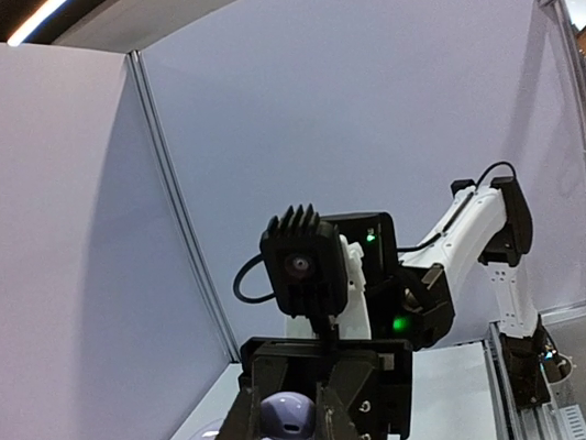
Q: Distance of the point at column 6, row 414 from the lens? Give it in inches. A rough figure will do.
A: Somewhere near 17 in.
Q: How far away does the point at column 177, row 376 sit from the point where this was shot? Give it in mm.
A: It's about 858 mm away.
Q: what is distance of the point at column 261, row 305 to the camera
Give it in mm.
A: Approximately 1031 mm.
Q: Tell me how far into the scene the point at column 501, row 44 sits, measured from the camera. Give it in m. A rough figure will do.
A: Roughly 0.65 m.
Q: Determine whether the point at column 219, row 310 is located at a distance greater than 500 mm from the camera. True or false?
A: true
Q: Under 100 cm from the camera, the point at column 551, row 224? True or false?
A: true
